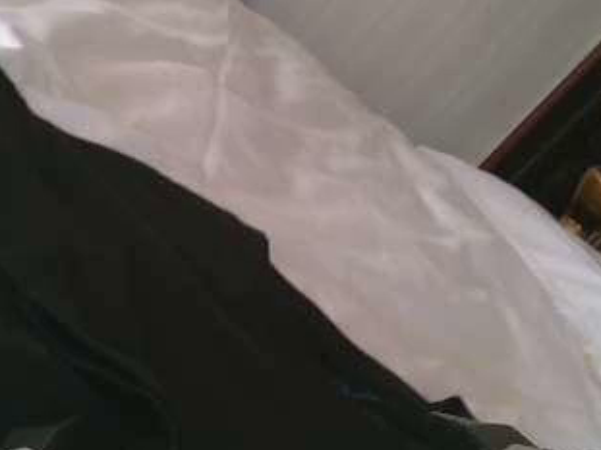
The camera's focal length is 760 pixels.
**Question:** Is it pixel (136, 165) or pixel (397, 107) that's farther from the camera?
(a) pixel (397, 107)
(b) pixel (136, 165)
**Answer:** a

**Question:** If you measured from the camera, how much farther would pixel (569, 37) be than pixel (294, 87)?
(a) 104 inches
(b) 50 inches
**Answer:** a

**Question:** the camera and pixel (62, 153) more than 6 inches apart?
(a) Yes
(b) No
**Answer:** a

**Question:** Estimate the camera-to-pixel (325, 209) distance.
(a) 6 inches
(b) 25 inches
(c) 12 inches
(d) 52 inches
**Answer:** b

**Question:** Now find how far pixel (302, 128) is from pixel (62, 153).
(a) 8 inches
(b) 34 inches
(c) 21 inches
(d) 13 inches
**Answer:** c

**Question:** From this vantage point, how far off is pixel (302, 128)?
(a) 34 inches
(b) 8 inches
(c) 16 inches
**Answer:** a

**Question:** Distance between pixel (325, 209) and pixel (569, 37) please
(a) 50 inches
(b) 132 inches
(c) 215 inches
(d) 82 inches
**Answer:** b

